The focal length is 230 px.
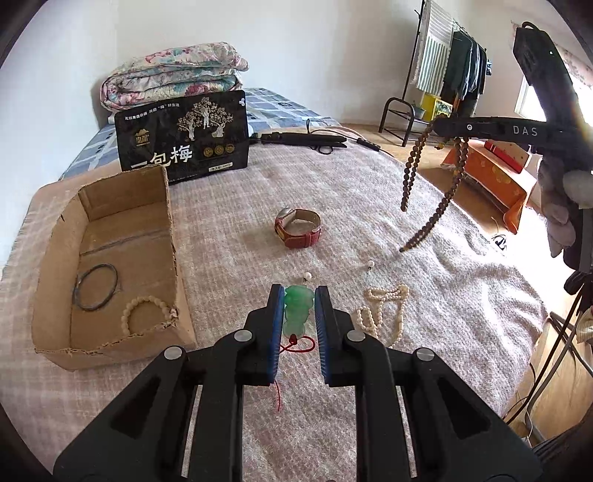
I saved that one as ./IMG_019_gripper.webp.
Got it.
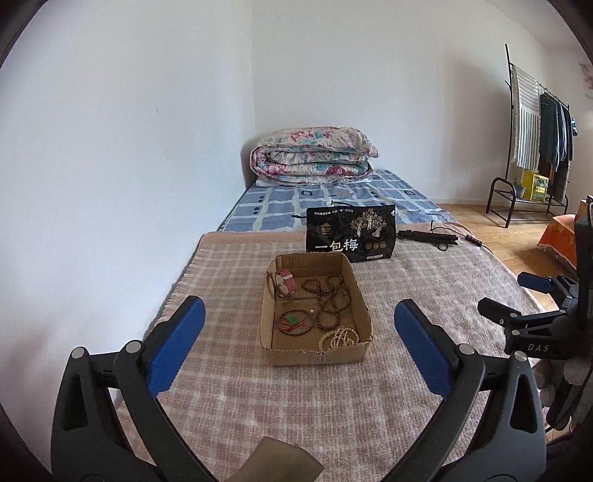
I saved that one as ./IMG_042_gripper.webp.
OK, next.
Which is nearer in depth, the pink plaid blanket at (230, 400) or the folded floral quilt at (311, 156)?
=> pink plaid blanket
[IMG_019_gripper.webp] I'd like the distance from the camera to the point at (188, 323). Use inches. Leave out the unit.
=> 6.6
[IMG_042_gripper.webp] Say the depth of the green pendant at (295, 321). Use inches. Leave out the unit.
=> 16.3
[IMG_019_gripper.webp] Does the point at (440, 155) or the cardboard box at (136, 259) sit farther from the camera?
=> point at (440, 155)
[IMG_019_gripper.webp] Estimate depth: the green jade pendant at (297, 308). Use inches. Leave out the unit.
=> 4.6
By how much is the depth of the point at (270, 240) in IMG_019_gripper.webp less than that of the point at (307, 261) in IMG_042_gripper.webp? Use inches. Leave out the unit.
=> 9.7
